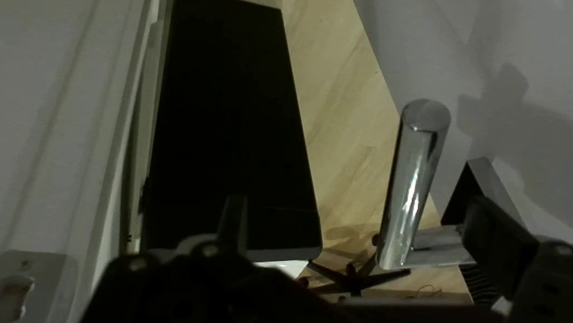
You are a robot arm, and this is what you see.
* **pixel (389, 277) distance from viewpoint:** 2042 mm
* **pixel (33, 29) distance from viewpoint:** 345 mm
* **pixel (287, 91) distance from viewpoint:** 838 mm
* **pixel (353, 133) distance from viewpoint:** 1516 mm
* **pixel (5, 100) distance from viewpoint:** 292 mm
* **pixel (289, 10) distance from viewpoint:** 1170 mm
